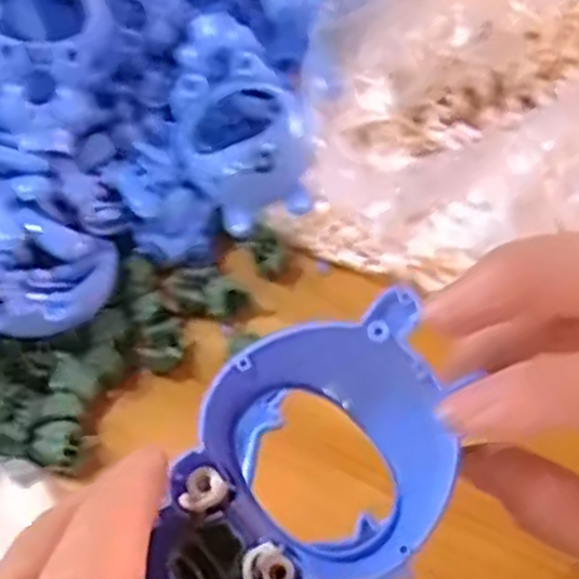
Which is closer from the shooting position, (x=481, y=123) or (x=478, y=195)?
(x=478, y=195)

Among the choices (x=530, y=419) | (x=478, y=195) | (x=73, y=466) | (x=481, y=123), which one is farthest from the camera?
(x=481, y=123)

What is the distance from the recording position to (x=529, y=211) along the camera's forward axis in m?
0.36

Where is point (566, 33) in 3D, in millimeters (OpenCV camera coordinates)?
(152, -140, 465)

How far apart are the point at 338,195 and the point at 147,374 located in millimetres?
116

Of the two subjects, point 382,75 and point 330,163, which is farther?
point 382,75

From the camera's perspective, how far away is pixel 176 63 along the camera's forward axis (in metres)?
0.41

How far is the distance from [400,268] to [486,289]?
0.19 m

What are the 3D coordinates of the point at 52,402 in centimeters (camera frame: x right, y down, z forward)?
(-9.5, 4.5, 34.2)

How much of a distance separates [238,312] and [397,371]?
180 mm

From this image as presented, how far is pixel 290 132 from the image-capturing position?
0.39 meters

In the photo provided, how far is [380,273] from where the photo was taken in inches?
14.85

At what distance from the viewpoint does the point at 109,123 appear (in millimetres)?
404

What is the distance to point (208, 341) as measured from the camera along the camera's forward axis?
0.37m

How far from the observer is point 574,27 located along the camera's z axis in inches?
18.25

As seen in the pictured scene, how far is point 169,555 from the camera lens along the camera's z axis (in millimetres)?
192

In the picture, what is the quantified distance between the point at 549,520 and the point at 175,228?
23.3cm

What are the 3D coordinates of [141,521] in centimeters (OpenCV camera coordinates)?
(-2.9, 4.5, 16.3)

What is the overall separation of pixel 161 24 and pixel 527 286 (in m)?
0.30

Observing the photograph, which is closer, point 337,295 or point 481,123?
point 337,295

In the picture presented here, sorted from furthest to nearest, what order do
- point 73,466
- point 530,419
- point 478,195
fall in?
point 478,195 → point 73,466 → point 530,419

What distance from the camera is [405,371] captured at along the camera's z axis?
198 millimetres

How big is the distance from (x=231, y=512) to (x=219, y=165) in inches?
8.79
